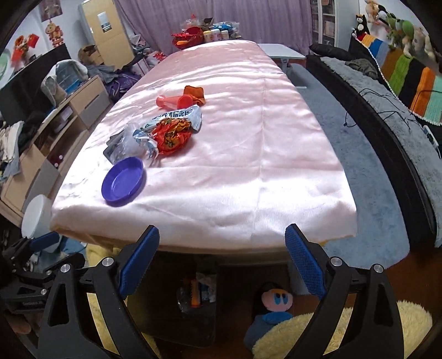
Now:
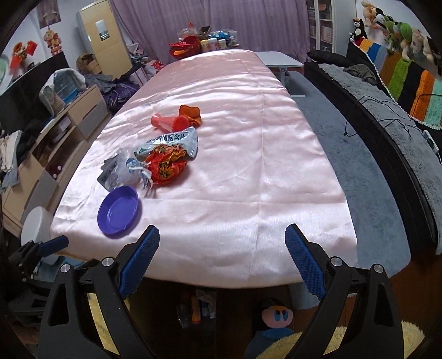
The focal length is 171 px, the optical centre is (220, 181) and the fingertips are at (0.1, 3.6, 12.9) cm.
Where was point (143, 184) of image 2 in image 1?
[148, 155]
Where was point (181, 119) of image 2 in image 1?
[186, 98]
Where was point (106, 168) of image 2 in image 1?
[111, 143]
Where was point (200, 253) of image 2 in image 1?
[203, 214]
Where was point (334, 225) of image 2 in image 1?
[333, 189]
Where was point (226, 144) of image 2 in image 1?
[228, 119]
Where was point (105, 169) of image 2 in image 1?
[110, 144]
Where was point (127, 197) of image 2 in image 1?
[132, 168]
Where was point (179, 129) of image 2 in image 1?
[183, 107]
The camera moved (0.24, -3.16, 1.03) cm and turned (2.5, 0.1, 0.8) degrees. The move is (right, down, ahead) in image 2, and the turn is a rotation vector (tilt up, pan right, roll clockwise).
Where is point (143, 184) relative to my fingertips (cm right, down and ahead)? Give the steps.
Match in image 1: (148, 155)
Lens distortion: too large to triangulate
Depth by eye ≈ 23.6 cm
Right of the camera ≈ -11.5 cm
Down from the camera ≈ 0.4 cm
Offset = (right, down, depth) − fingertips = (-11.5, 0.4, 23.6) − (0.1, 3.6, 12.9) = (-11.6, -3.2, 10.7) cm
Would closing now pinch that exact spot? no
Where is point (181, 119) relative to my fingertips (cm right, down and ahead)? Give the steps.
Match in image 1: (186, 98)
Lens distortion: too large to triangulate
Depth by eye ≈ 27.6 cm
Right of the camera ≈ -6.7 cm
Down from the camera ≈ -10.7 cm
Offset = (right, down, depth) − fingertips = (-6.7, -10.7, 27.6) − (0.1, 3.6, 12.9) = (-6.8, -14.3, 14.7) cm
Would closing now pinch that exact spot? no
